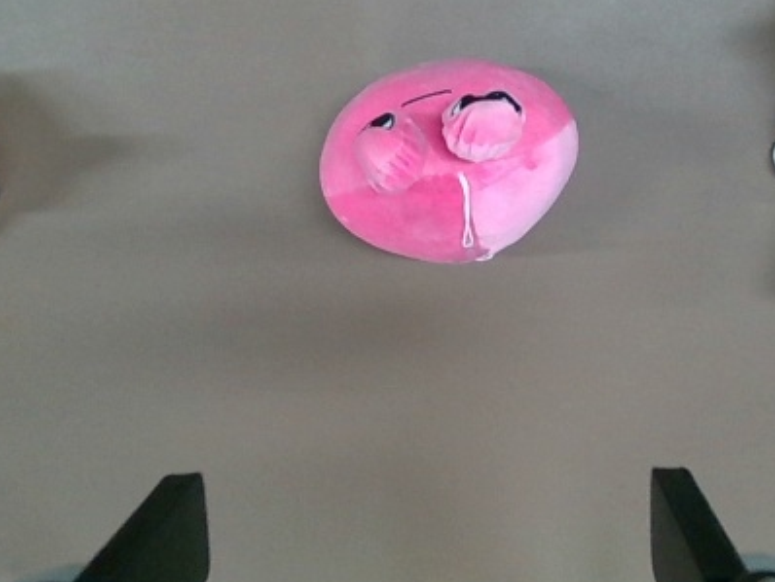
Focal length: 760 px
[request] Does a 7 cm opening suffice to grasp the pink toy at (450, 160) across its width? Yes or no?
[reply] No.
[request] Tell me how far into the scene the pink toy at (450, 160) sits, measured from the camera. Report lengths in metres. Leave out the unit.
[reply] 0.483
